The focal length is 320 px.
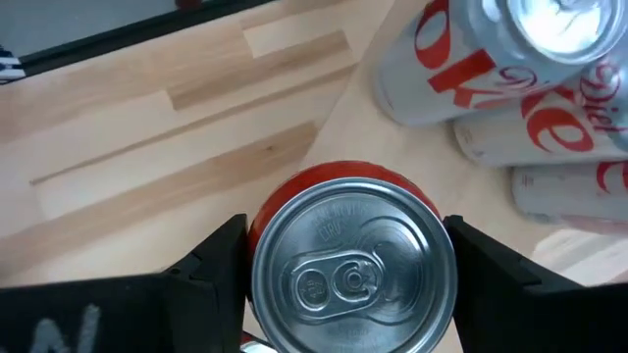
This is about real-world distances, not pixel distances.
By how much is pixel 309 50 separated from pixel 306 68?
0.070 ft

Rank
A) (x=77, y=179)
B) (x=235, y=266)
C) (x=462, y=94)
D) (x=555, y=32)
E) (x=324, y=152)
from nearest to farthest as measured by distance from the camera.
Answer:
(x=235, y=266)
(x=555, y=32)
(x=462, y=94)
(x=324, y=152)
(x=77, y=179)

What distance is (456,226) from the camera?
9.0 cm

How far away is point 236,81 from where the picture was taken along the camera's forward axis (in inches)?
13.90

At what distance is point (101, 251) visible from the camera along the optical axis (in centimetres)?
32.3

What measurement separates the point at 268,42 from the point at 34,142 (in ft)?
0.859

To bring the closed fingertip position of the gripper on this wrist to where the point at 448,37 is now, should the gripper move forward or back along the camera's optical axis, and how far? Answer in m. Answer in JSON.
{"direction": "forward", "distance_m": 0.025}

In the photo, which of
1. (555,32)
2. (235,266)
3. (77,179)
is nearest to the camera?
(235,266)

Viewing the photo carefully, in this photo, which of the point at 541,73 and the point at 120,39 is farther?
the point at 120,39

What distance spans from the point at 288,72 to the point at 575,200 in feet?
0.953

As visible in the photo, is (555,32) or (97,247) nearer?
(555,32)

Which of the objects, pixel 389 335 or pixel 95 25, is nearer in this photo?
pixel 389 335

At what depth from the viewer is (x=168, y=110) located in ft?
1.113

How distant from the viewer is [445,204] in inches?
9.31

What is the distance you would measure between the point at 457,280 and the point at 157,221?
325mm

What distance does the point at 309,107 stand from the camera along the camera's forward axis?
367 mm

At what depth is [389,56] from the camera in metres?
0.195

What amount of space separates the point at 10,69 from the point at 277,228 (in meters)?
0.393

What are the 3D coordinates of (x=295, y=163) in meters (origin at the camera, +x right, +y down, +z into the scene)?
(-0.025, -0.017, 0.363)

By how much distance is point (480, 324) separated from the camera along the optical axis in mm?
71

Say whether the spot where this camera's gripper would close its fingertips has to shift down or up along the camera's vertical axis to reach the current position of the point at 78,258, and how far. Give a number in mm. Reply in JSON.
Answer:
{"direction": "down", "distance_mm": 63}

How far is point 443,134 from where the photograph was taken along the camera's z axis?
23.7cm

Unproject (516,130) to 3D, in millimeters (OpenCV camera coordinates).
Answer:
(112, -27, 177)

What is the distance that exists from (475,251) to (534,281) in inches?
0.59

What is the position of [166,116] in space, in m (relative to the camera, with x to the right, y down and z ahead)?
(-0.162, -0.067, 0.339)

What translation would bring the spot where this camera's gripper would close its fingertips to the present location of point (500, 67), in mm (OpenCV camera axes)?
(61, -62, 14)

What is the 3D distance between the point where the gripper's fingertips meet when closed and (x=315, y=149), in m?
0.120
